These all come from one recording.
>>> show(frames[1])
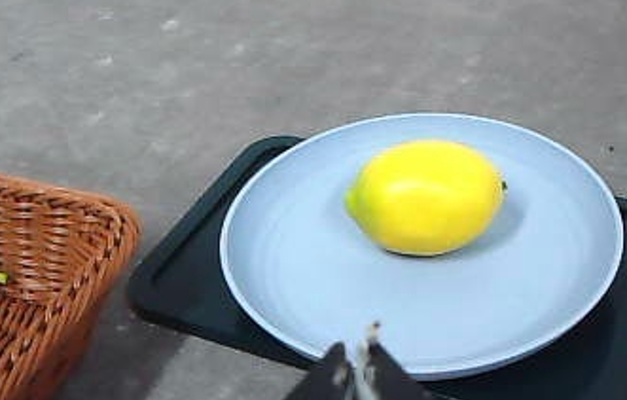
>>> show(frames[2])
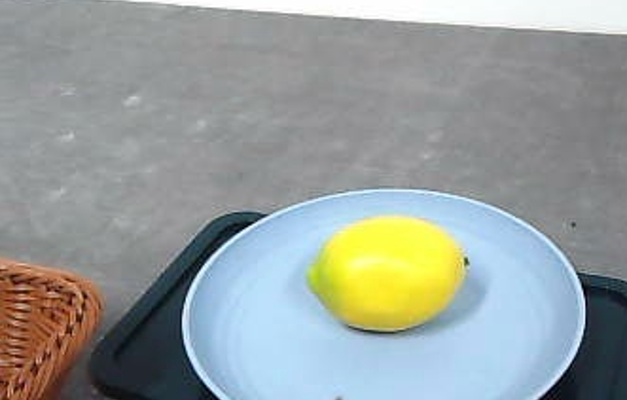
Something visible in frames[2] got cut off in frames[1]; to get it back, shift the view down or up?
up
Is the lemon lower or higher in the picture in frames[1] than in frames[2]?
higher
